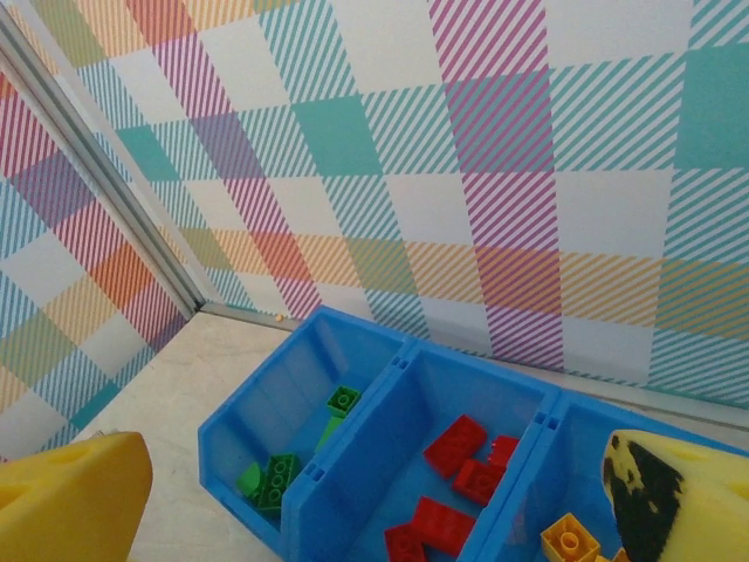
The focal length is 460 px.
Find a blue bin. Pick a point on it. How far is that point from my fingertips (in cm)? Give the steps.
Where the fingertips would meet: pixel (376, 456), depth ≈ 9.3 cm
Blue bin: pixel (363, 486), depth ≈ 44.2 cm
Forward = object depth − fingertip depth = 44.2 − 9.3 = 34.9 cm
Right of the fingertips ≈ -0.7 cm
Down from the fingertips ≈ 16.1 cm
Straight-line distance = √(forward² + right² + down²) = √(34.9² + (-0.7)² + 16.1²) = 38.4 cm
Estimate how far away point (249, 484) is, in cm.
50.5
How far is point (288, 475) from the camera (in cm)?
51.7
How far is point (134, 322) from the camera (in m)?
0.837
